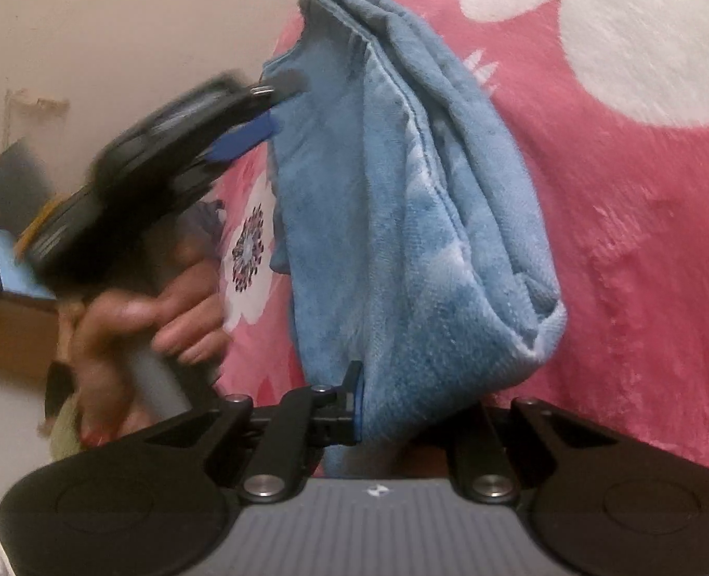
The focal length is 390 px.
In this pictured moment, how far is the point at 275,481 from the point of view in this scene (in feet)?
0.193

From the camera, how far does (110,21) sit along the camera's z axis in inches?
43.68

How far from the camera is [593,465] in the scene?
0.055 meters

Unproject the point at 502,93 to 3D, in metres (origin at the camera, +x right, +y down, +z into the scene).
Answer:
(0.060, -0.080, 0.138)

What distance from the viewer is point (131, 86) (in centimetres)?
136.5

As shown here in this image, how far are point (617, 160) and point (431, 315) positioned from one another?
0.251ft

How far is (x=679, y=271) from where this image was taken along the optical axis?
7.4 centimetres

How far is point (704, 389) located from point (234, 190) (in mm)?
711

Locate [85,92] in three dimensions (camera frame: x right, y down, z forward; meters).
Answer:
(-1.243, -0.881, 1.294)

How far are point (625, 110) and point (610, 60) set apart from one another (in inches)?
0.85

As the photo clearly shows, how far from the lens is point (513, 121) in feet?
0.431

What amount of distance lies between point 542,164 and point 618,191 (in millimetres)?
32

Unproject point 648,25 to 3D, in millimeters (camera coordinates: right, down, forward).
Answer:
(94, -86, 76)

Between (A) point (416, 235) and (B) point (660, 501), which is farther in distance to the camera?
(A) point (416, 235)

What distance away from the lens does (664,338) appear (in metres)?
0.076

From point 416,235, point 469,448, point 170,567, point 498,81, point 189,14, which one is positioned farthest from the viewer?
point 189,14

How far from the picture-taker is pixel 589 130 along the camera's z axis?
0.102m

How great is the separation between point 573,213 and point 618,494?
0.284 ft

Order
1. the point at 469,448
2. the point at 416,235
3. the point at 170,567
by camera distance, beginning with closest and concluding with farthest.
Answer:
the point at 170,567 < the point at 469,448 < the point at 416,235

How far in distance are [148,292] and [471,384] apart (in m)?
0.149

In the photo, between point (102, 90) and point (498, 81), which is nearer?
point (498, 81)

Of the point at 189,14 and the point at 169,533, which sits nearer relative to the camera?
the point at 169,533

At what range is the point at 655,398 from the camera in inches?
2.94
